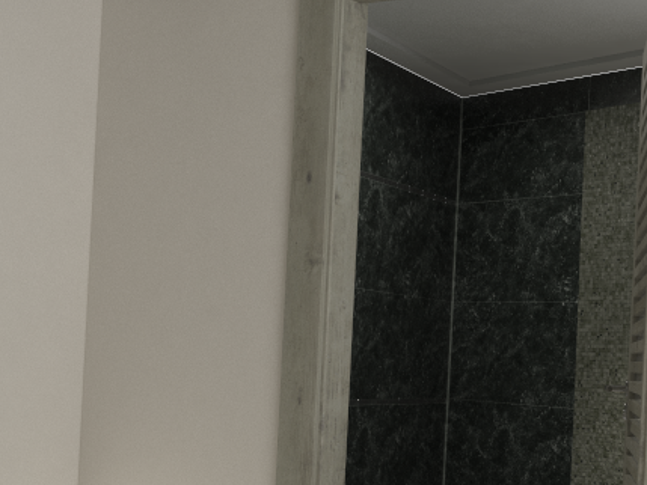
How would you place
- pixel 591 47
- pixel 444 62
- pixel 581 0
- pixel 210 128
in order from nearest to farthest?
pixel 210 128 → pixel 581 0 → pixel 591 47 → pixel 444 62

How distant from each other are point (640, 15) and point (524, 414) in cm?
231

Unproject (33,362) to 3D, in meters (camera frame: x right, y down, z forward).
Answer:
(-0.95, 0.41, 4.70)

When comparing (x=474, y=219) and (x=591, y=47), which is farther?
(x=474, y=219)

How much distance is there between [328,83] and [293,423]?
1079 mm

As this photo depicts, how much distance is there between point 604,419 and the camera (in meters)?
6.43

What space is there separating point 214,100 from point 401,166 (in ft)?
8.19

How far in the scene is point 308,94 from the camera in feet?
14.2

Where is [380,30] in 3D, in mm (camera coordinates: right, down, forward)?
(282, -995, 6401)

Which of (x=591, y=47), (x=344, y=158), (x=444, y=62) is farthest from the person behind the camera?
(x=444, y=62)

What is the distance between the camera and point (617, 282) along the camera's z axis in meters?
6.45

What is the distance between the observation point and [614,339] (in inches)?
253

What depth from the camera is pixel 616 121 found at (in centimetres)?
657

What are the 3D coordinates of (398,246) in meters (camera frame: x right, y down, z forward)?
(0.39, 0.02, 6.97)

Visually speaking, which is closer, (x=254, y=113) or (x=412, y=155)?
(x=254, y=113)

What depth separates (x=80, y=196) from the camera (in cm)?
491

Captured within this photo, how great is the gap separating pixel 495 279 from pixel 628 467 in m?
3.03

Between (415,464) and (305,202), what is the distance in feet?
10.4

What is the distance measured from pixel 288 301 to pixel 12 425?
103cm

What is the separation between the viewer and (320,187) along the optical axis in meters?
4.27

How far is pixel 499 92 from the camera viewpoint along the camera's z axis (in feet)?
24.2

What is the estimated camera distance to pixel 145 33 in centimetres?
486

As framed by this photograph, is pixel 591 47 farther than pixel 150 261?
Yes
